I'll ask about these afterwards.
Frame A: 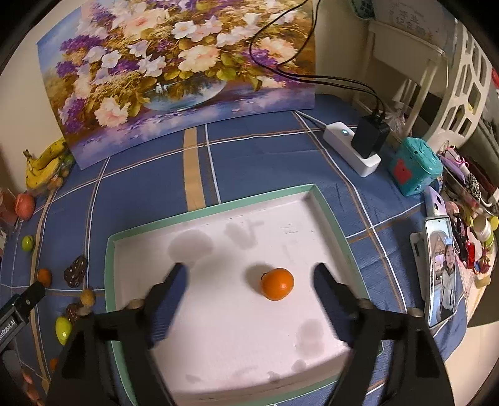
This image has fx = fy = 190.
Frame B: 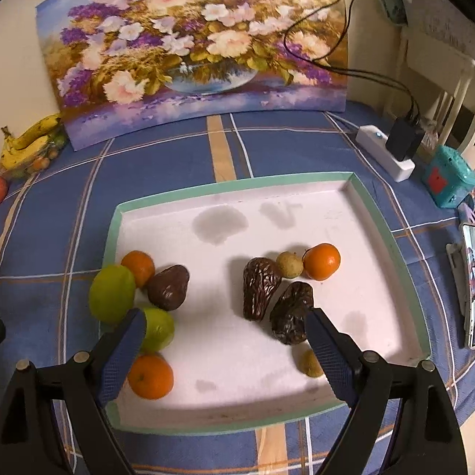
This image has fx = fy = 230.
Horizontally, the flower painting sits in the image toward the left.
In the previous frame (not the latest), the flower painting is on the left.
